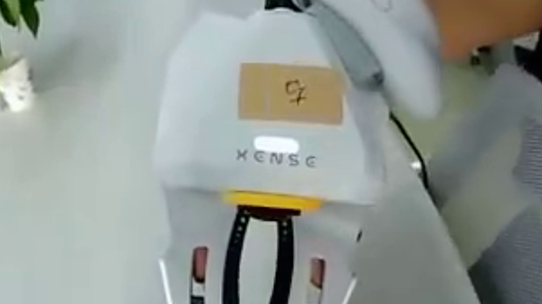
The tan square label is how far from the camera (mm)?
89 millimetres
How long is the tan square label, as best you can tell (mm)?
25 millimetres
